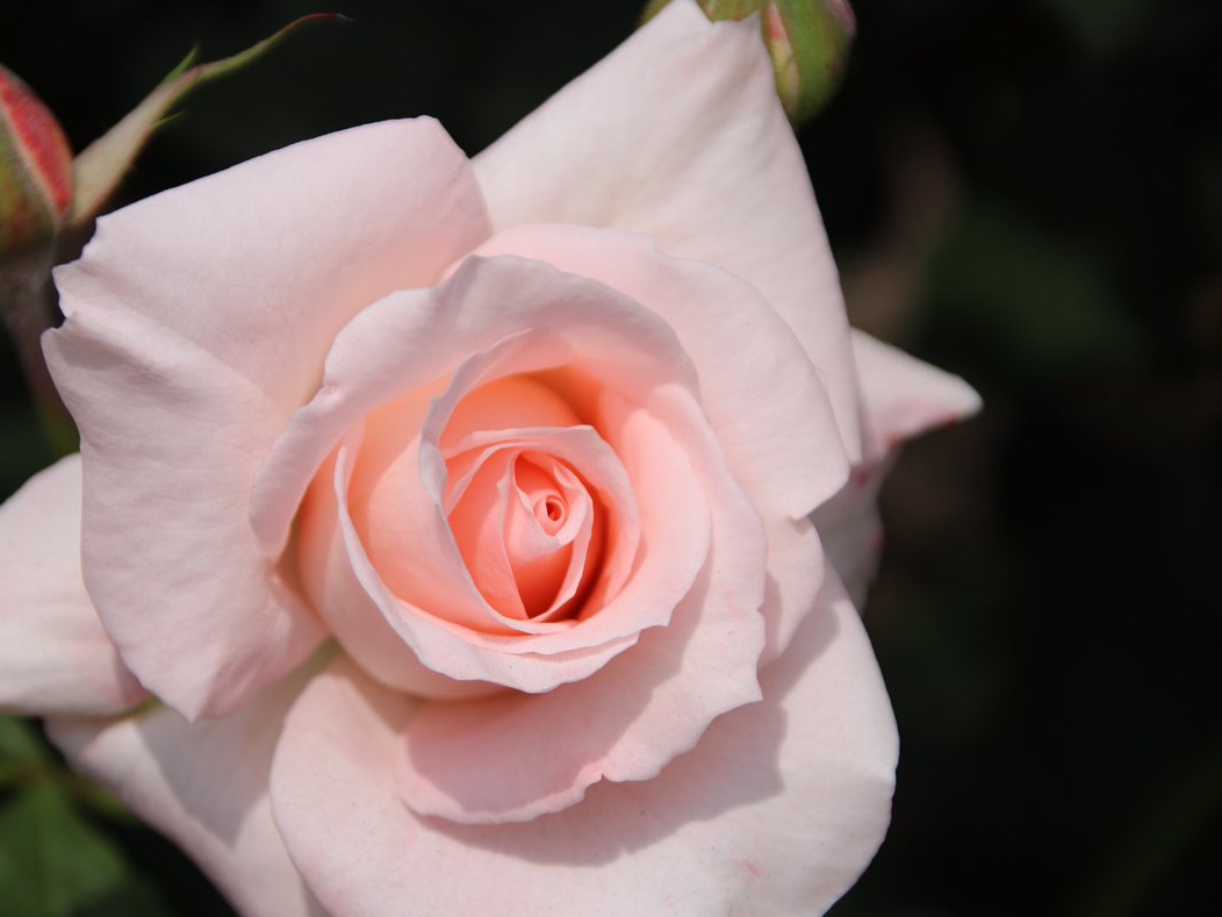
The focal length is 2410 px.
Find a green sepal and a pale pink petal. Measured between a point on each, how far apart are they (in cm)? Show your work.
Green sepal: pixel (151, 114), depth ≈ 23.0 cm
Pale pink petal: pixel (618, 838), depth ≈ 22.5 cm
Gap across the image ≈ 8.2 cm
Depth gap = 23.0 - 22.5 = 0.5 cm
Straight-line distance = √(gap across the image² + depth gap²) = √(8.2² + 0.5²) = 8.2 cm
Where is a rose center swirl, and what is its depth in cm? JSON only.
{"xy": [523, 528], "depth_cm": 21.7}
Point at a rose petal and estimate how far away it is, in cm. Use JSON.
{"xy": [230, 379], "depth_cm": 21.2}
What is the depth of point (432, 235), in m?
0.221
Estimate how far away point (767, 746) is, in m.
0.225
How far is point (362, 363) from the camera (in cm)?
20.8
